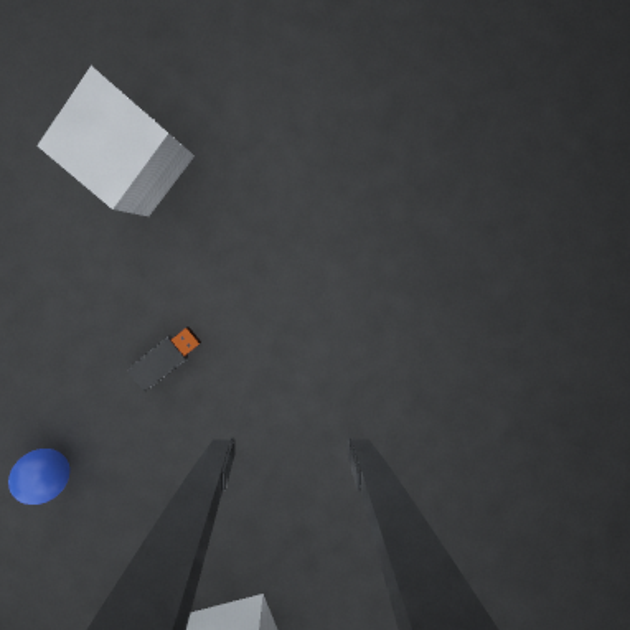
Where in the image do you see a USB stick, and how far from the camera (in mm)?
(164, 358), 213 mm

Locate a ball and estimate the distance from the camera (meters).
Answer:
[38,477], 0.201 meters

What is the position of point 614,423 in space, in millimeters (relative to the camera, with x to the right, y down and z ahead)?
(170, 63, 238)

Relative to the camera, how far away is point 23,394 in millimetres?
220

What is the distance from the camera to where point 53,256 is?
0.680 feet

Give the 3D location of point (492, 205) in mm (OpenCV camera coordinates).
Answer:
(92, -58, 214)

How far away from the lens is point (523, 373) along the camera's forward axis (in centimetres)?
23.1

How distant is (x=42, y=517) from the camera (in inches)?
9.24

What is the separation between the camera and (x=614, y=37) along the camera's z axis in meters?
0.203

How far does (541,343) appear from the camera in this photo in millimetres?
228

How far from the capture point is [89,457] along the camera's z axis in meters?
0.229

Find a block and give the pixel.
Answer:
[114, 147]

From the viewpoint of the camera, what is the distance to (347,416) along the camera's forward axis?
0.758 ft
